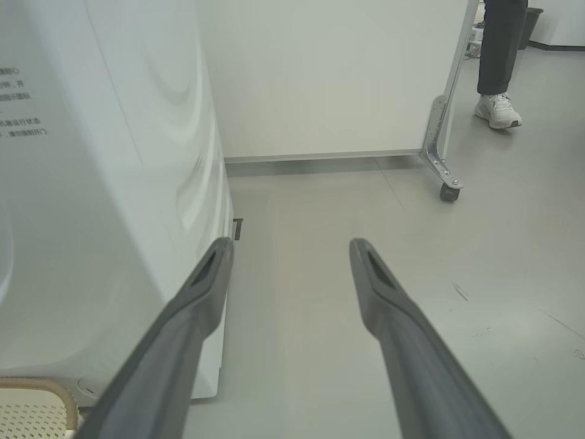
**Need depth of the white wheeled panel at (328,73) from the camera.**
About 69.8 cm

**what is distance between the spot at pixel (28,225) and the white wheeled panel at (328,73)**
About 67.1 cm

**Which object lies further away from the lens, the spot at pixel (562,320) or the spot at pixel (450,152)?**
The spot at pixel (450,152)

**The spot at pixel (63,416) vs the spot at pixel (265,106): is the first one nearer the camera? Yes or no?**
Yes

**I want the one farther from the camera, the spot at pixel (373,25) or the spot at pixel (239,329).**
The spot at pixel (373,25)

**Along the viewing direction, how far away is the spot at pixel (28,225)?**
About 18.0 cm

